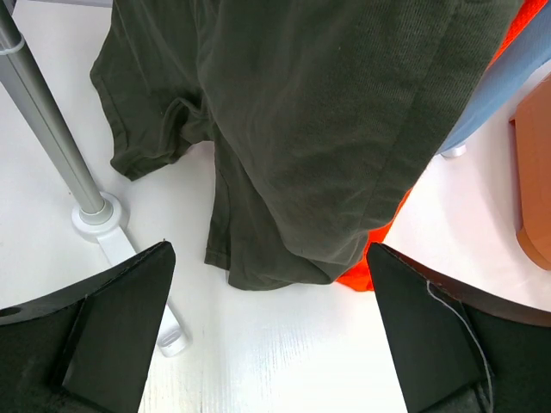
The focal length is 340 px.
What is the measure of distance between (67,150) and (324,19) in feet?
0.80

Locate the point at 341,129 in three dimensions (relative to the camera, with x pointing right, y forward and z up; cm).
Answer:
(2.9, 14.9, 3.6)

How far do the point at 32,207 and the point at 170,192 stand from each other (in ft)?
0.54

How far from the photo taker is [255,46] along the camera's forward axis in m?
0.17

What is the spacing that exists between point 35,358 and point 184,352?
335 millimetres

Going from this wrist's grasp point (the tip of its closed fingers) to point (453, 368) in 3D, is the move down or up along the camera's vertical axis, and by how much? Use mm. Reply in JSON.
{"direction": "down", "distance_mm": 20}

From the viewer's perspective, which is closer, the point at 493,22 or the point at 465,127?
the point at 493,22

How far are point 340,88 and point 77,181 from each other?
28.1 cm

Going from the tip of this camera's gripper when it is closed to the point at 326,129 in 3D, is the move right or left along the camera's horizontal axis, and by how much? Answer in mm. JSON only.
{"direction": "right", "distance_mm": 25}

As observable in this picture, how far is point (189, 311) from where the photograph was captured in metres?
0.39

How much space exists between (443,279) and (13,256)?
1.467 ft

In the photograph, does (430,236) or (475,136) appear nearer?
(430,236)

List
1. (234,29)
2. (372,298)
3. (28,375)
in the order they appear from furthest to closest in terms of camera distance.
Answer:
1. (372,298)
2. (234,29)
3. (28,375)

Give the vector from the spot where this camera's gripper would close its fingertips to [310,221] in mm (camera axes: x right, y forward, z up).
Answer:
(24, 71, 11)

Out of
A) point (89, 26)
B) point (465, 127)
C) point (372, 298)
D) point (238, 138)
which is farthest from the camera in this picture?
point (89, 26)

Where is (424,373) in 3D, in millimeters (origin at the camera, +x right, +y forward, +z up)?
(43, 96, -48)

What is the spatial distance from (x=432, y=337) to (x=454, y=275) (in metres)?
0.43

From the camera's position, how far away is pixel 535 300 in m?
0.47

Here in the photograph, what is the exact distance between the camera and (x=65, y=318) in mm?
72

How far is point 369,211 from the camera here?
18.2 cm

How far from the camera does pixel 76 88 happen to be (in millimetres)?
489

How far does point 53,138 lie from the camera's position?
0.26 m

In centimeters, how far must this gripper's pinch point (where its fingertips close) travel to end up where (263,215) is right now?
18.5

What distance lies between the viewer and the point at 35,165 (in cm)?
42.7

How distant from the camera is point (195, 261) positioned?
412mm

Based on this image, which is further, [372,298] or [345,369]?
[372,298]

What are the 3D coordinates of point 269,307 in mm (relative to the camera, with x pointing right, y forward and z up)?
(-9, 403, -118)
